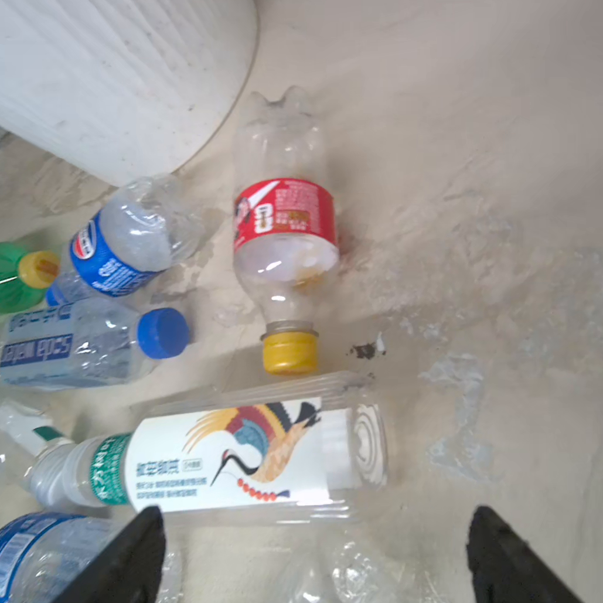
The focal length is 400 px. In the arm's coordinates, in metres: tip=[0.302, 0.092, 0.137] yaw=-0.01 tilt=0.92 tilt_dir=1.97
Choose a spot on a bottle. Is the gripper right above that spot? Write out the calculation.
Bottle: pixel (142, 235)
Going straight down, the gripper lands at: (426, 499)
Offset right in the image ≈ -0.157 m
Offset up in the image ≈ 0.150 m
Image right, in the arm's axes = (cos(yaw), sin(yaw)) = (cos(-0.01), sin(-0.01)) = (1.000, -0.010)
Image up, in the arm's axes = (-sin(yaw), cos(yaw)) = (0.010, 1.000)
Move = offset right · image right + offset up · image up = -0.157 · (1.000, -0.010) + 0.150 · (0.010, 1.000) = (-0.155, 0.152) m
Goal = tip + move = (0.302, 0.092) + (-0.155, 0.152) = (0.147, 0.244) m
Length of the move = √((-0.155)² + 0.152²) = 0.217 m
Lined up (within 0.02 m)? 0.217 ≥ 0.02, so no
